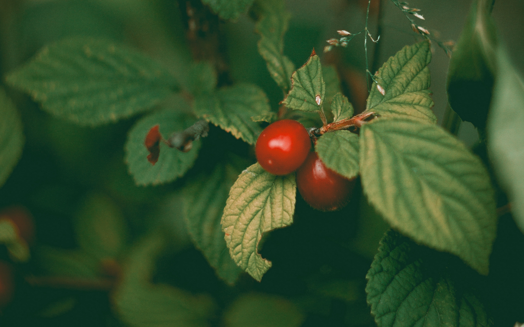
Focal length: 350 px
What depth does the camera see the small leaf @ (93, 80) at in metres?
0.099 meters.
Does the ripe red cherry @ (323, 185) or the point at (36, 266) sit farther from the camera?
The point at (36, 266).
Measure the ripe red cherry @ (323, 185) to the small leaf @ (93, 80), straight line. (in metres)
0.074 meters.
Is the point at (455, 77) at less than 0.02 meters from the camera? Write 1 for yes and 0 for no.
0
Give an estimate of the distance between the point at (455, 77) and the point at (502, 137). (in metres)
0.014 meters.
